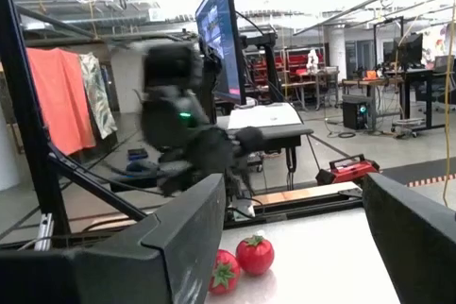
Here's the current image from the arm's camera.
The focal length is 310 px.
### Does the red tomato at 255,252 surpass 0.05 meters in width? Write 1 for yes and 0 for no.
1

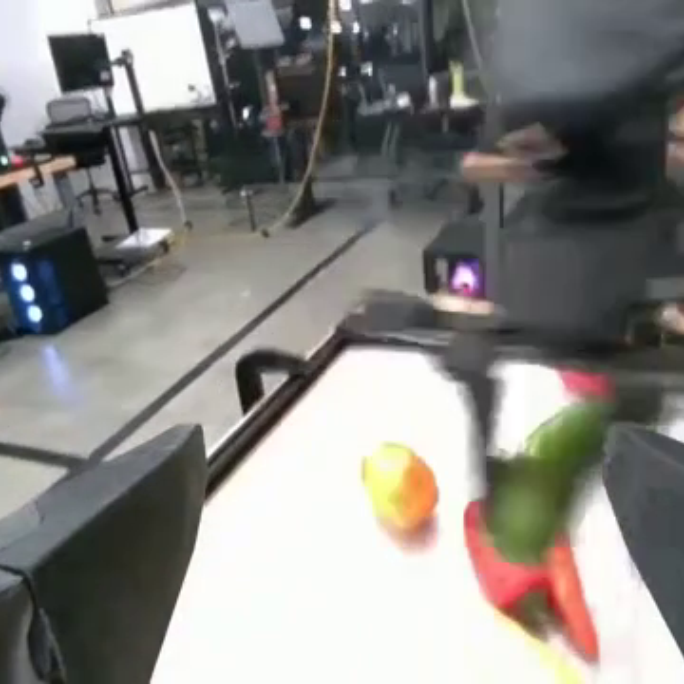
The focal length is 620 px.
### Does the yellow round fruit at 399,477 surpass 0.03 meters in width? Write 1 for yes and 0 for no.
1

